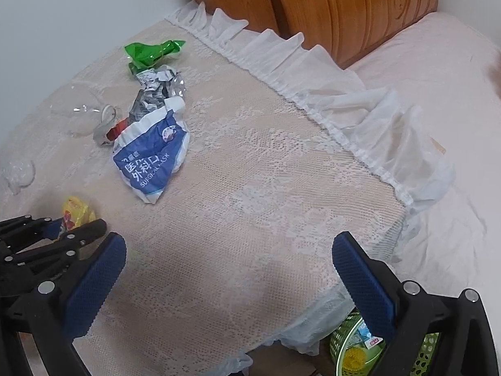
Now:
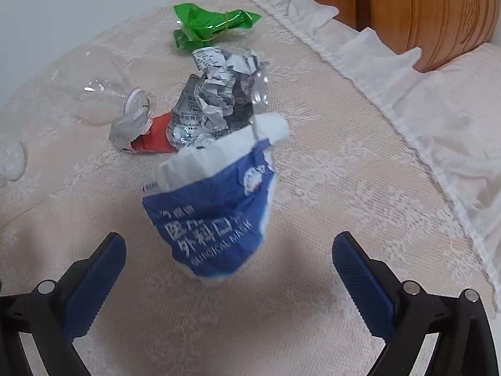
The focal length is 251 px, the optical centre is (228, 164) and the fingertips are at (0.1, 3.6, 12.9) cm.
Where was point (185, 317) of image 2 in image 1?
[144, 231]
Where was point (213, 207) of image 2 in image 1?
[148, 150]
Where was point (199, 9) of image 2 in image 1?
[143, 45]
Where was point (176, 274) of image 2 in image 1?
[138, 206]
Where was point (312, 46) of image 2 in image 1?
[222, 54]
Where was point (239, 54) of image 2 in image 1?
[163, 70]
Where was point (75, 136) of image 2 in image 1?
[69, 146]
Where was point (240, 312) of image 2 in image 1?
[176, 219]
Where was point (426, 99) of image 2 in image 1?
[307, 67]
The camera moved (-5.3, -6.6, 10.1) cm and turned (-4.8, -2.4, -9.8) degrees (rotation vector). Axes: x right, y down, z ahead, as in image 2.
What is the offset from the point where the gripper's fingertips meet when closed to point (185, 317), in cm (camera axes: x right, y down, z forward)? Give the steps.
Match in image 1: (144, 231)
Lens distortion: too large to triangulate
Depth ≈ 13.8 cm
Right of the camera ≈ -2.8 cm
Down from the camera ≈ 9.8 cm
From the fingertips = (right, down, depth) − fingertips = (-2.8, 9.8, 13.8) − (0.1, 3.6, 12.9) = (-2.9, 6.2, 0.9) cm
Would closing now pinch that exact spot? no
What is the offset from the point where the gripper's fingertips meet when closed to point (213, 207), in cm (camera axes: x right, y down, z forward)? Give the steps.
Match in image 1: (148, 150)
Lens distortion: small
Without the rotation = (148, 150) rotated by (4.8, 2.4, 9.8) degrees = (164, 117)
Disparity in y = 117 − 207 = -90 px
Pixels from centre = 117 − 164 = -47 px
Depth = (focal length × move down − pixels from centre × move ahead) / disparity = (251 × (-6.6) − (-47) × 10.1) / (-90) = (-1656.6 − (-474.7)) / (-90) = -1181.9 / (-90) = 13.1 cm
Right of the camera = (x − centre x) × depth / focal length = (213 − 228) × 13.1 / 251 = -0.8 cm
Down from the camera = (y − centre y) × depth / focal length = (207 − 164) × 13.1 / 251 = 2.2 cm
From the fingertips = (right, down, depth) − fingertips = (-0.8, 2.2, 13.1) − (0.1, 3.6, 12.9) = (-0.9, -1.4, 0.2) cm
Would closing now pinch that exact spot? maybe
